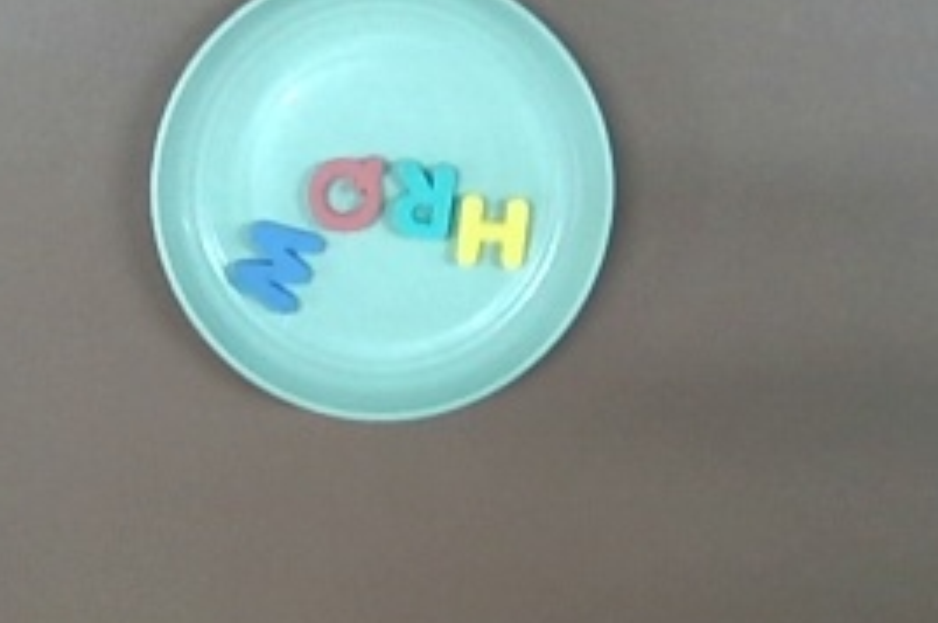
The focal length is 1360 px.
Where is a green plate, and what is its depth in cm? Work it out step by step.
Position in the image: (365, 288)
Edges: (152, 189), (610, 189)
Size in the image = 610 - 152 = 458 px
Actual size ≈ 19.9 cm
Distance = focal length * actual size / size in the image = 1360 * 19.9 / 458 = 59.1 cm
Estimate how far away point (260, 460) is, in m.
0.64
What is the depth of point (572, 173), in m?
0.60
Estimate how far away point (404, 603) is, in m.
0.65
